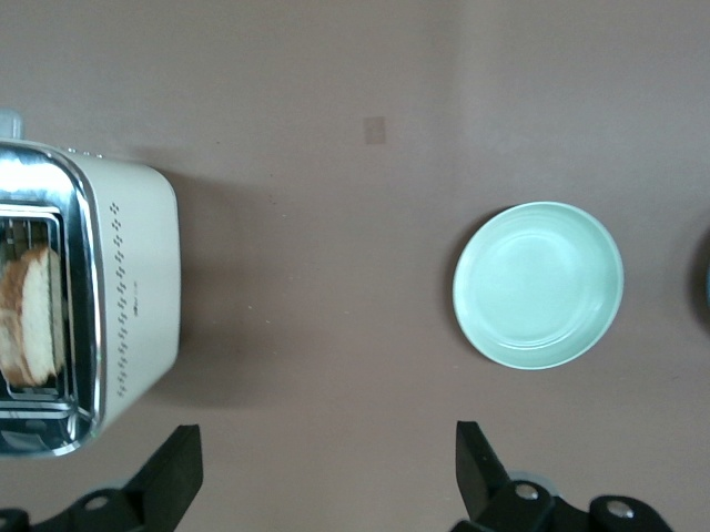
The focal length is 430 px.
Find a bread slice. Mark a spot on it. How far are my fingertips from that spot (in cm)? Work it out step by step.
Where the fingertips would meet: pixel (331, 433), depth ~ 16.4 cm
Bread slice: pixel (30, 285), depth ~ 29.3 cm
Forward = object depth - fingertip depth = 29.3 - 16.4 = 12.9 cm
Right of the fingertips ~ -21.6 cm
Down from the fingertips ~ -5.2 cm
Distance = sqrt(forward**2 + right**2 + down**2) = sqrt(12.9**2 + (-21.6)**2 + (-5.2)**2) = 25.7 cm
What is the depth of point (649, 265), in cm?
52.2
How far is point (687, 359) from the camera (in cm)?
54.3
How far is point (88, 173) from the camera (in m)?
0.33
